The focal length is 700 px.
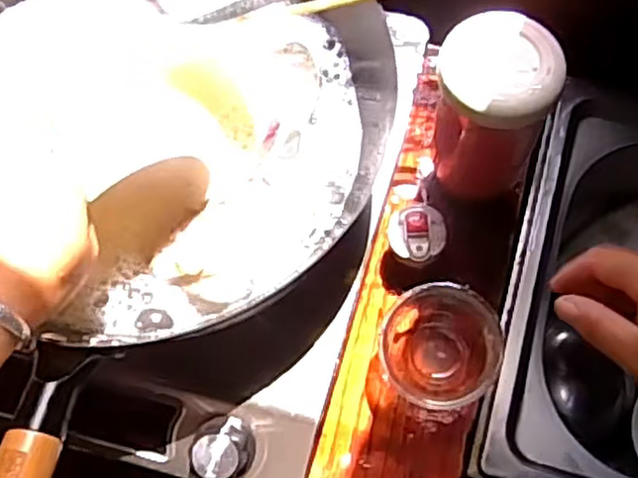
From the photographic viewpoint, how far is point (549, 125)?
644 millimetres

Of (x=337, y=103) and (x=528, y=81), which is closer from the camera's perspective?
(x=528, y=81)

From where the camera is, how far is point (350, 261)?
50.2 centimetres

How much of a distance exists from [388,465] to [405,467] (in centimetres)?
1.3

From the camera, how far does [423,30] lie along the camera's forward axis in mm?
578

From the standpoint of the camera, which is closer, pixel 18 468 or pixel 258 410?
pixel 18 468

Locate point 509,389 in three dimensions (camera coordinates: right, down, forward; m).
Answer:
(0.157, 0.122, 0.560)

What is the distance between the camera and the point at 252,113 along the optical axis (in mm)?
517

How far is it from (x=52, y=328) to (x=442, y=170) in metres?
0.311

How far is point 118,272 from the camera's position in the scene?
463 mm

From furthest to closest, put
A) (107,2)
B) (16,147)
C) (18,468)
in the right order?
(107,2)
(16,147)
(18,468)

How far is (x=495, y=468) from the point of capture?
0.537m

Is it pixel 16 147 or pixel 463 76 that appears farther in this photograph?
pixel 16 147

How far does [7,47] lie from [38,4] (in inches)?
1.66

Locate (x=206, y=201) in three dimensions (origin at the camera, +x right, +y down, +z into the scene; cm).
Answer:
(-7.5, -2.7, 49.1)

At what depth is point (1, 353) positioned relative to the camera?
35.4 cm

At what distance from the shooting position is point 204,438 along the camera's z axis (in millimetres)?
456

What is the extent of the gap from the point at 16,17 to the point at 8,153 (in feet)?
0.401

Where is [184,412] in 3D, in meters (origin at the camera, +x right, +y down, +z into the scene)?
(-0.086, 0.114, 0.479)

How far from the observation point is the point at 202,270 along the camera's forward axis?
46.5cm

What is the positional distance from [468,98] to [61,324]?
292 millimetres

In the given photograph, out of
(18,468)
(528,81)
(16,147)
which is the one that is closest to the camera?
(18,468)

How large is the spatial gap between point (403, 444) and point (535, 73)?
29.5cm
